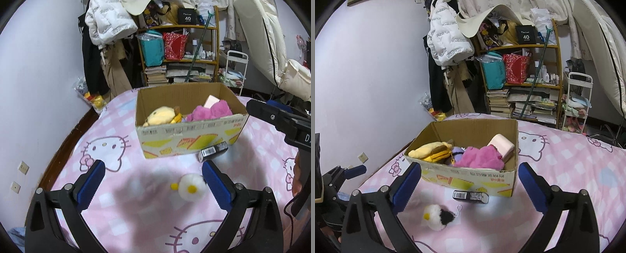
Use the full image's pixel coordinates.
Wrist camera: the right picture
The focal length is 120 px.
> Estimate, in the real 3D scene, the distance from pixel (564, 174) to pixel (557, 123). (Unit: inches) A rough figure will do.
33
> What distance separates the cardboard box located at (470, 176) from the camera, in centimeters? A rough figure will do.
20
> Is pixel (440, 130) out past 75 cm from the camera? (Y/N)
N
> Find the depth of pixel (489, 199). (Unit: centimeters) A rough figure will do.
23
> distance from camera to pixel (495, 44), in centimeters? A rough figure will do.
81
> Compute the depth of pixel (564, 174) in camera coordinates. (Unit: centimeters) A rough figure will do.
22
